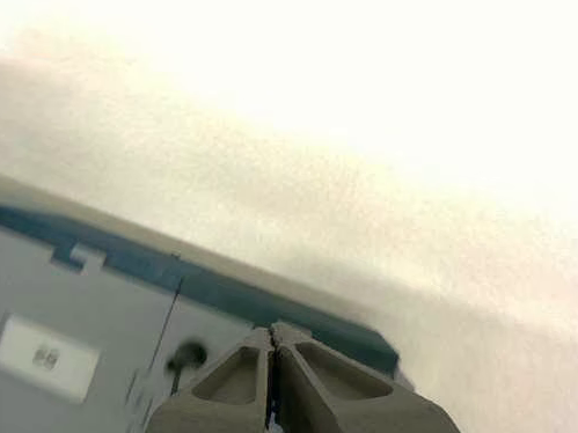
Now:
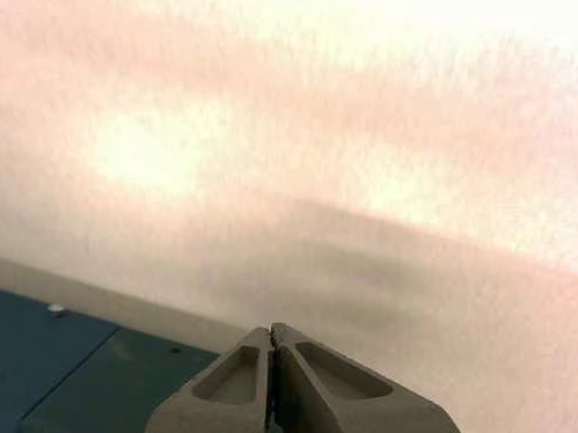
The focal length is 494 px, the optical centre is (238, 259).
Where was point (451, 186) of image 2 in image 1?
[421, 221]
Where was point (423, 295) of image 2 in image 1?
[405, 292]
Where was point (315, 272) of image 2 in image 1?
[333, 274]
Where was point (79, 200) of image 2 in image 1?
[179, 221]
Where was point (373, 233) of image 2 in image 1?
[372, 249]
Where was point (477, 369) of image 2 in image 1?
[443, 346]
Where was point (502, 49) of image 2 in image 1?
[450, 140]
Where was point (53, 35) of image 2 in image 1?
[175, 120]
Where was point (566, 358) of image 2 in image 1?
[504, 340]
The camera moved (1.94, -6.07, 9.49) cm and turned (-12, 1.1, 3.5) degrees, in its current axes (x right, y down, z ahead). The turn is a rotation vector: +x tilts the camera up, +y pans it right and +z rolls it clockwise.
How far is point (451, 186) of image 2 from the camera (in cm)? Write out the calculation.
Same point in image 1: (421, 221)
Lens distortion: small
Corrected for the turn = (421, 221) rotated by (12, -1.1, -3.5) degrees = (412, 103)
Disparity in y = 103 - 186 = -83 px
Pixels from centre = 103 - 259 = -156 px
Depth = (focal length × move down - pixels from centre × move ahead) / disparity = (494 × (-6.07) - (-156) × 9.49) / (-83) = (-2998.58 - (-1480.44)) / (-83) = -1518.14 / (-83) = 18.3 cm
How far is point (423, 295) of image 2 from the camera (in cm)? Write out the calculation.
Same point in image 1: (405, 292)
Lens distortion: small
Corrected for the turn = (405, 292) rotated by (12, -1.1, -3.5) degrees = (395, 178)
Disparity in y = 178 - 295 = -117 px
Pixels from centre = 178 - 259 = -81 px
Depth = (focal length × move down - pixels from centre × move ahead) / disparity = (494 × (-6.07) - (-81) × 9.49) / (-117) = (-2998.58 - (-768.69)) / (-117) = -2229.89 / (-117) = 19.1 cm
